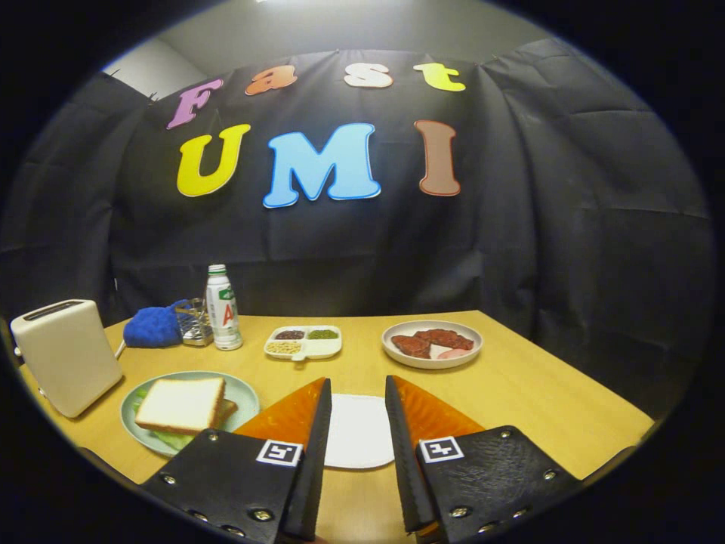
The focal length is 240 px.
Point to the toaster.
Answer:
(66, 356)

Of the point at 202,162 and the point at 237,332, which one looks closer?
the point at 237,332

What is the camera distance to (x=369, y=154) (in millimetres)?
638

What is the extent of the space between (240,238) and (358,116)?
0.58 meters

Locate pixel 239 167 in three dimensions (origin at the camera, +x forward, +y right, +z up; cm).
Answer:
(65.1, -39.9, 39.5)

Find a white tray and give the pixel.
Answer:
(359, 431)

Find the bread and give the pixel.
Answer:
(179, 406)

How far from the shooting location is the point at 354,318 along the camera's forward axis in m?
0.68

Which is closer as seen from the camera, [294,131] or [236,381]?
[236,381]

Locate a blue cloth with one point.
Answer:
(153,326)

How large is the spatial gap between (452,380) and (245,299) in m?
0.64

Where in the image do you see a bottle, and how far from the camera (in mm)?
[222, 307], 436 mm

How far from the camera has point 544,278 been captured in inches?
24.28

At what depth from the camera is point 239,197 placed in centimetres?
66.4

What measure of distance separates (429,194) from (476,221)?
17.8cm

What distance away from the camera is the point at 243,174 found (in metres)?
0.66

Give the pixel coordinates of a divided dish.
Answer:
(304, 342)

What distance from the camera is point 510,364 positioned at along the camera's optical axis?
0.35m

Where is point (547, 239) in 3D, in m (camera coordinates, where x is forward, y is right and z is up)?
(0.599, 0.591, 0.120)

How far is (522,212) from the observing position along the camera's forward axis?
635mm

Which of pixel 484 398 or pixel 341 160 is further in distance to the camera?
pixel 341 160

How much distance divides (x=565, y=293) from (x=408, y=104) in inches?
33.93

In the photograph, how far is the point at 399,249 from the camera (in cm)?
68.9
